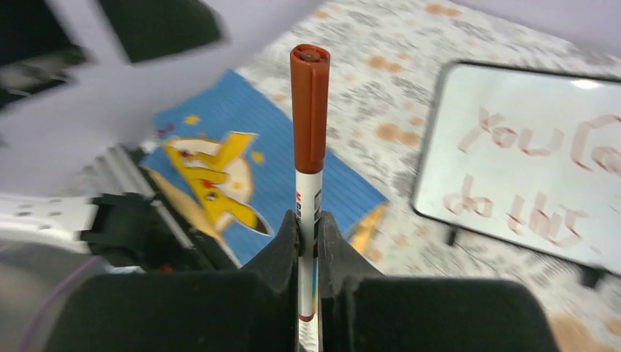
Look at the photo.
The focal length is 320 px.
In reality, the reddish-brown cap at pixel <309, 56> is 0.4 inches wide.
From one end to the other, the reddish-brown cap at pixel <309, 56> is roughly 1.7 inches.
Judging by eye, the reddish-brown cap at pixel <309, 56> is 3.7 inches from the camera.
The whiteboard at pixel <518, 181> and the reddish-brown cap at pixel <309, 56> sit about 14.5 inches from each other.
Of the cloth at pixel <225, 133> and the whiteboard at pixel <518, 181>, the one sitting further away is the cloth.
